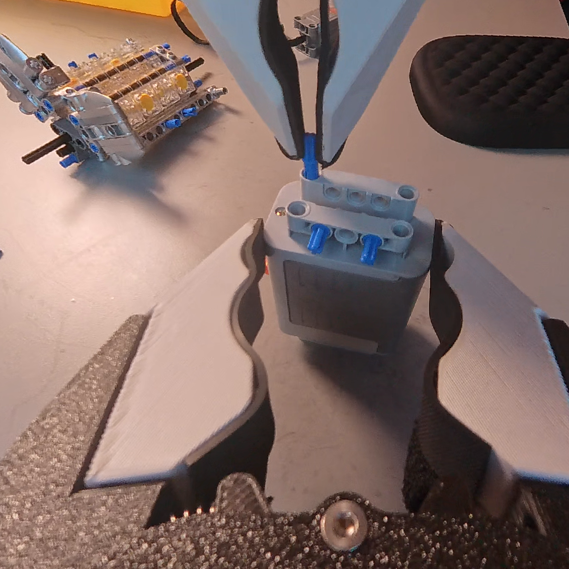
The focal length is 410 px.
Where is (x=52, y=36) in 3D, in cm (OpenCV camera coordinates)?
(-17.8, -19.9, 35.4)

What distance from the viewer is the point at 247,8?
87 mm

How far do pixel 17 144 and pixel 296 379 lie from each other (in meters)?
0.234

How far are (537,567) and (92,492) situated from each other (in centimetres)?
6.1

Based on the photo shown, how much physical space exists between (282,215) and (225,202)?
0.115 meters

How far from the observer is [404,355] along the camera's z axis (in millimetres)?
187

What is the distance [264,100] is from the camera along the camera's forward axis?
106 mm

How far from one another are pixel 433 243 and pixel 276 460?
0.353 ft

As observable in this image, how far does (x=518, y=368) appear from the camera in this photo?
7.4 cm

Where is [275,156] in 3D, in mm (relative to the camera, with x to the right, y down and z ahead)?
(-2, -84, 267)

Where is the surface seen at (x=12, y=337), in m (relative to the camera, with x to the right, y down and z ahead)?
(-0.118, 0.023, 0.209)

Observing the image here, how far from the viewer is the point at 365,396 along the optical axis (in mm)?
179

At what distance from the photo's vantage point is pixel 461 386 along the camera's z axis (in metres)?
0.072

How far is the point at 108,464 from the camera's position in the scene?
0.069m

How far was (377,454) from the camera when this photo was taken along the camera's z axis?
0.544 ft

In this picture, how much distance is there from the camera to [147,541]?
56mm
